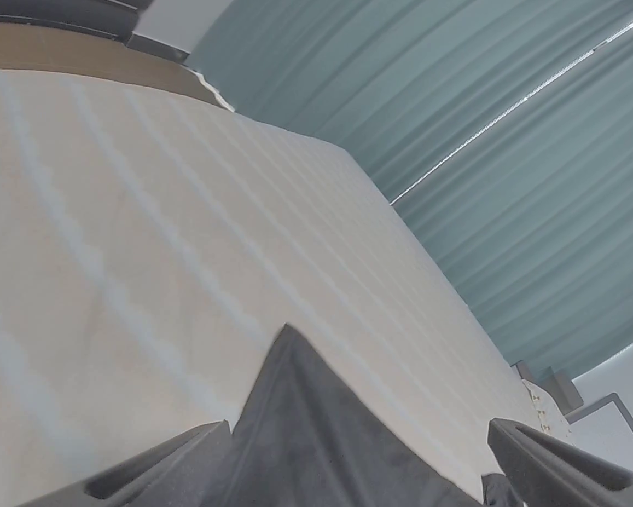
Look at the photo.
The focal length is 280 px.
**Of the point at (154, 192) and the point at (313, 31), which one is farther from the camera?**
point at (313, 31)

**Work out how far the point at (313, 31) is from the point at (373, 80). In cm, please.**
47.6

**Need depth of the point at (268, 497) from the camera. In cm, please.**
13.7

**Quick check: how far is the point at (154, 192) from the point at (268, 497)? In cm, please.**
26.3

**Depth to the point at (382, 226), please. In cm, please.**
80.7

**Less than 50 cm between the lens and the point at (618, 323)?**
nope

